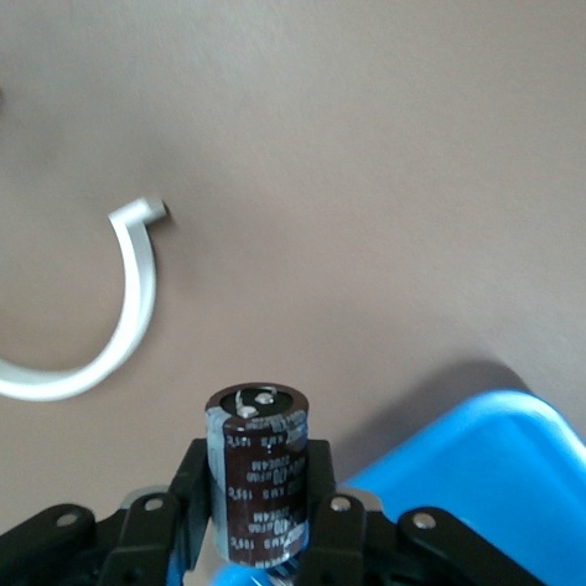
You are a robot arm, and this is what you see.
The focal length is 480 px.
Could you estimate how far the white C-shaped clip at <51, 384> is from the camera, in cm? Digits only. 30.9
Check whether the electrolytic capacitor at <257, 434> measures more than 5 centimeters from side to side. no
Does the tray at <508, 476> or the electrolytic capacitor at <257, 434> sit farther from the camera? tray
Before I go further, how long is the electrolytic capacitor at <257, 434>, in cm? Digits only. 5.1
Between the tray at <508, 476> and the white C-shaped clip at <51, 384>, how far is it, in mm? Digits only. 301
